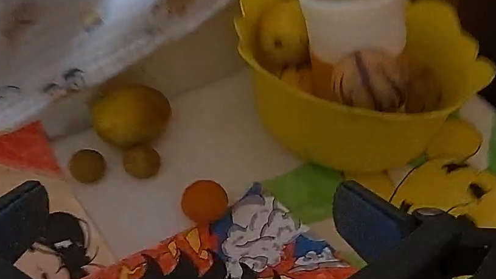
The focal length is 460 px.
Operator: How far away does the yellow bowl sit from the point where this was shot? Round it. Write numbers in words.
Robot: twelve inches
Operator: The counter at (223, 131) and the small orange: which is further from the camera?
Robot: the counter
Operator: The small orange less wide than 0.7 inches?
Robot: no
